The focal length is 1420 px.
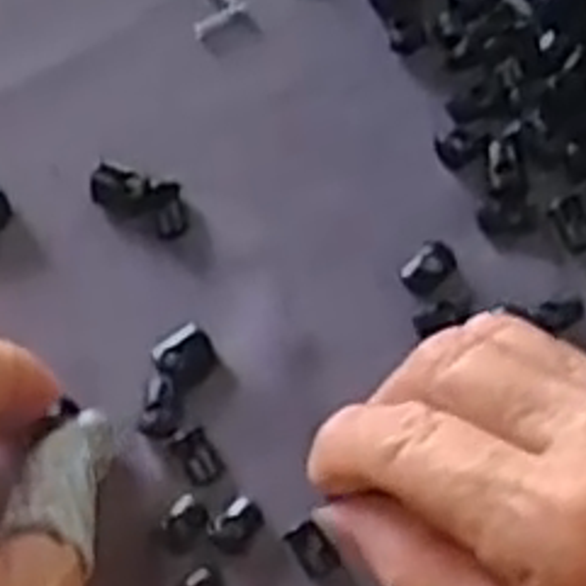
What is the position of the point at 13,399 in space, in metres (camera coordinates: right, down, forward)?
(-0.065, 0.025, 0.324)

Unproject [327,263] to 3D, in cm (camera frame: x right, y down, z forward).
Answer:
(0.9, -0.7, 37.6)

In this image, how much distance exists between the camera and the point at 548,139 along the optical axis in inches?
15.22

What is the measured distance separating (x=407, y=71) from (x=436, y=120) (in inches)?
0.62

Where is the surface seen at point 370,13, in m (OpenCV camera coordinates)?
(0.021, -0.075, 0.397)

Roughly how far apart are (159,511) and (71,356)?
4.7 centimetres

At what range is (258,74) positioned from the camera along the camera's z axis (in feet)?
1.283

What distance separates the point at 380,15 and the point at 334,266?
0.235ft

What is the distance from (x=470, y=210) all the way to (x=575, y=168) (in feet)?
0.098

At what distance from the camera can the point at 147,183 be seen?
1.238ft

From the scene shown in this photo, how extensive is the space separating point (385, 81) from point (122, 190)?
0.077 m

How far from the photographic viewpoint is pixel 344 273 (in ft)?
1.233

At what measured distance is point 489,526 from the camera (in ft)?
0.936

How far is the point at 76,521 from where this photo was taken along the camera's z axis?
323 millimetres

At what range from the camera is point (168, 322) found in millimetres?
369

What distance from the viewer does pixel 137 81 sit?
38.6 cm

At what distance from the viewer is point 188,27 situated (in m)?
0.393
